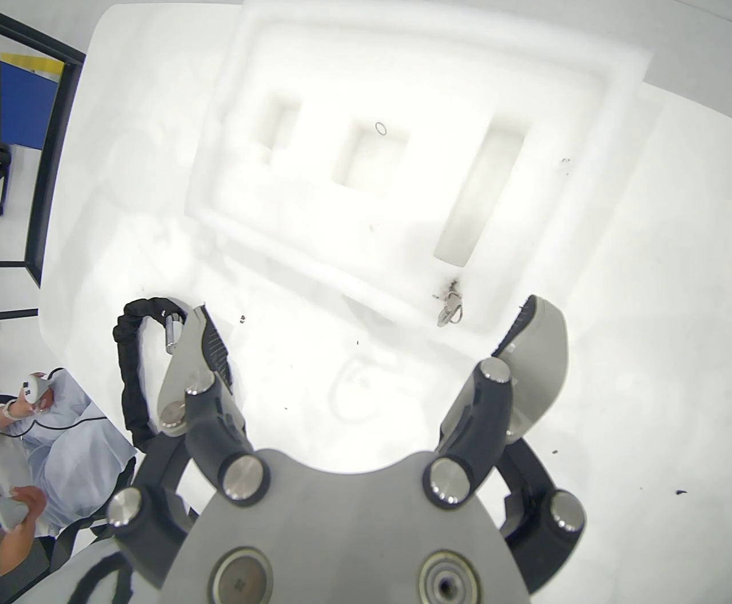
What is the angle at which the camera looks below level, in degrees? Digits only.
70
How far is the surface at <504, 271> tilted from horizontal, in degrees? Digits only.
8
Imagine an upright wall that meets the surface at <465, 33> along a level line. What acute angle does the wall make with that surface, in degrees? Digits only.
69
